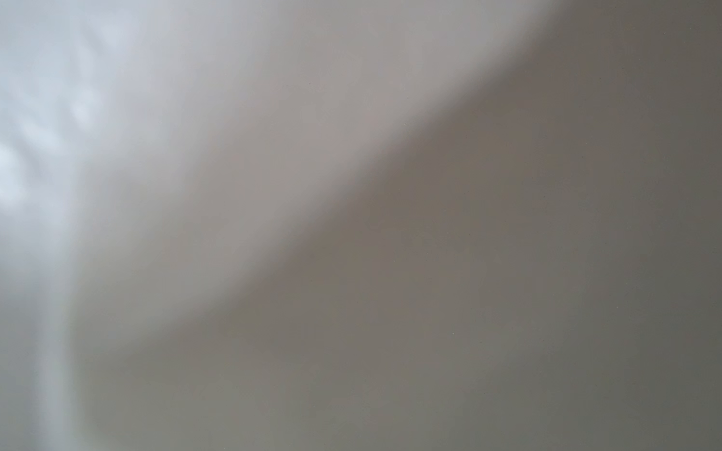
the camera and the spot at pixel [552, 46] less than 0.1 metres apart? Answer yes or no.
No.

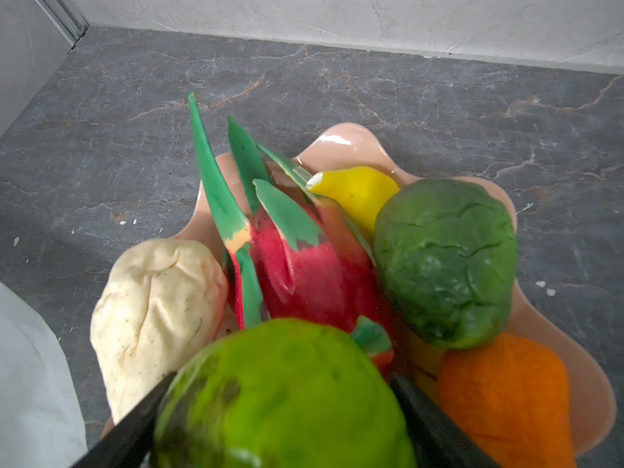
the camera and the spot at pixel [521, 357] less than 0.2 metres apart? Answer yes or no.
Yes.

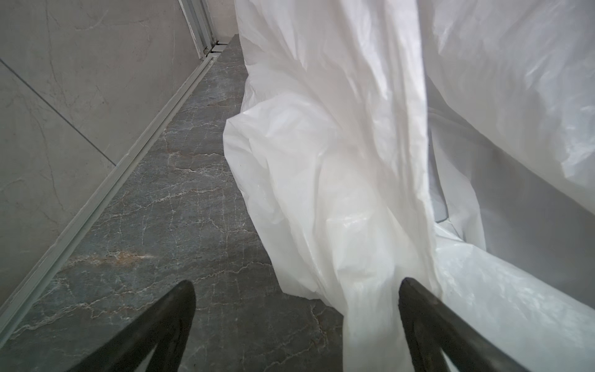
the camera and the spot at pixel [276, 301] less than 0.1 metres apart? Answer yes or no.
No.

